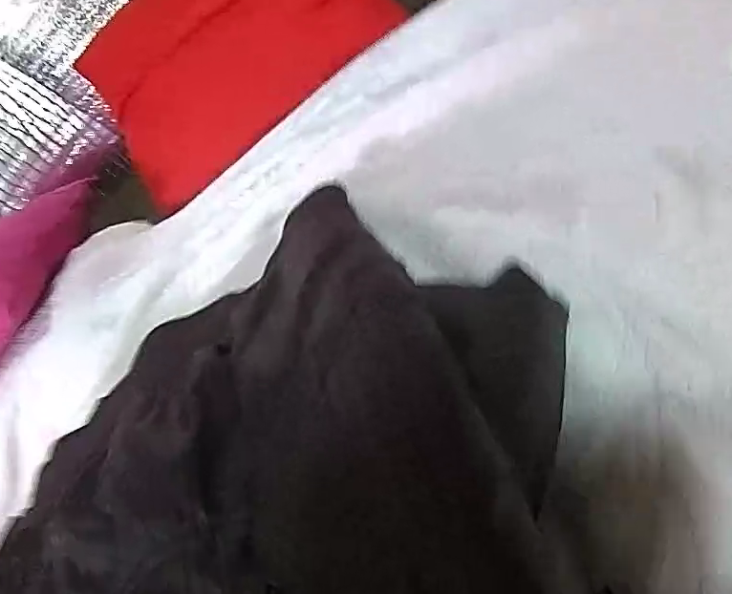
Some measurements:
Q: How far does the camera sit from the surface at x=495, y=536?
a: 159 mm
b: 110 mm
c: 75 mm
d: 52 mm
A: b
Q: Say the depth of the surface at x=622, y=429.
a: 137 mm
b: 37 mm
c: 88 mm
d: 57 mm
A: a
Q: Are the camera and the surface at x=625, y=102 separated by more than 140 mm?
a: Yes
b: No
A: a
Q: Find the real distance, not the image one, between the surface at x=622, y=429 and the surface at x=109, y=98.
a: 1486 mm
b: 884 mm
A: b
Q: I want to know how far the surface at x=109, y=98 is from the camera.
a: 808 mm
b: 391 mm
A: a
